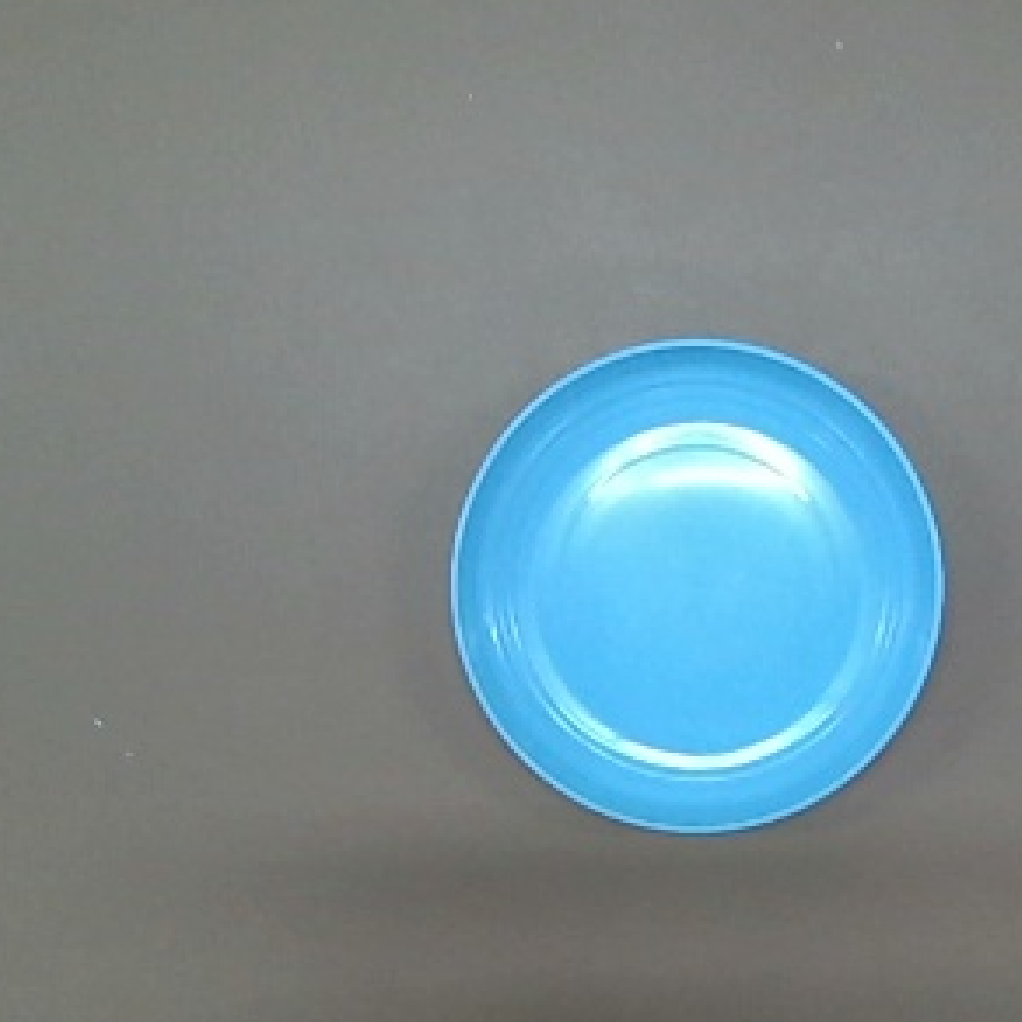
estimated width of the blue plate: 0.200 meters.
the blue plate camera depth: 0.561 meters.
